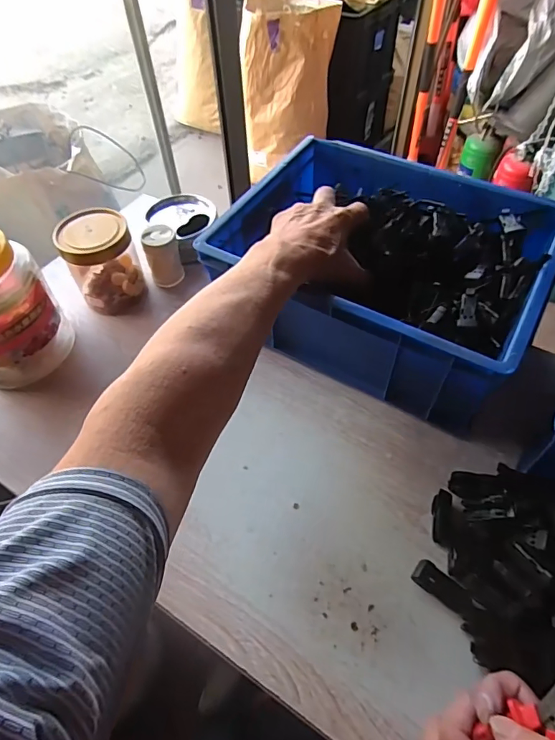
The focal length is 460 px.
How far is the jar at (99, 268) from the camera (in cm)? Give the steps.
Endpoints: (78, 212), (131, 307)
Real span ≈ 14.0 cm
Span in the image = √((131 − 78)² + (307 − 212)²) = 109 px
Distance = focal length × real span / span in the image = 460 × 14.0 / 109 = 59.1 cm
